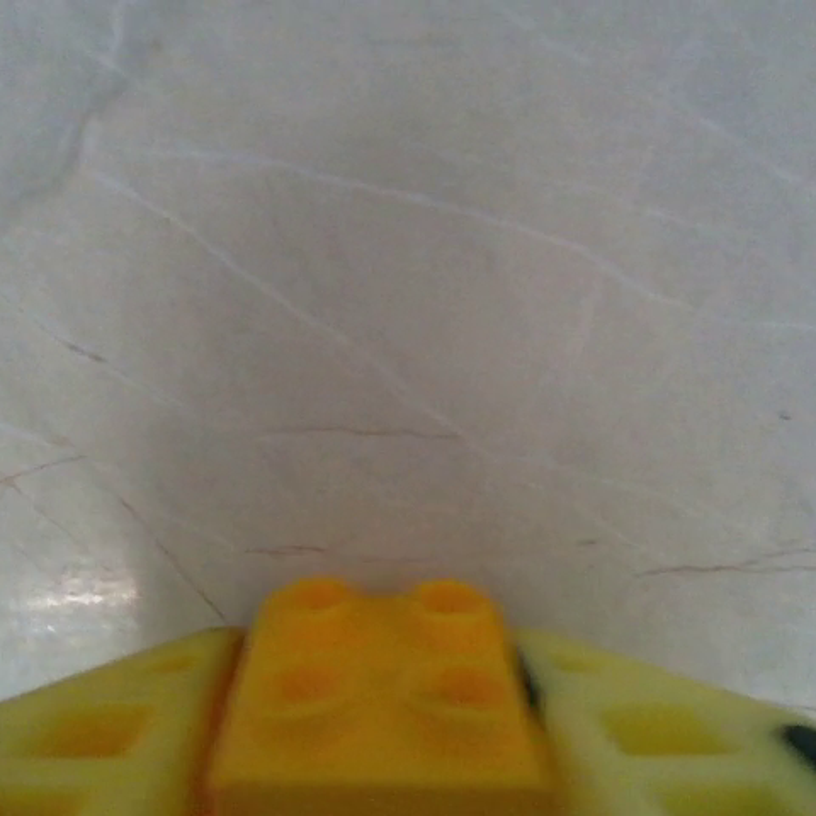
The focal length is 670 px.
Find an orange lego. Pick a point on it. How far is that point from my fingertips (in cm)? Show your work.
Where the fingertips would meet: pixel (370, 662), depth ≈ 9.3 cm
Orange lego: pixel (373, 706), depth ≈ 6.4 cm
Forward = object depth - fingertip depth = 6.4 - 9.3 = -2.9 cm
Right of the fingertips ≈ 0.0 cm
Down from the fingertips ≈ -0.6 cm
Total distance = √(forward² + right² + down²) = √((-2.9)² + 0.0² + (-0.6)²) = 3.0 cm
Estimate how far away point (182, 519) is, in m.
0.088
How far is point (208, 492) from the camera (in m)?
0.086
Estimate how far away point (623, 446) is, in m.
0.084
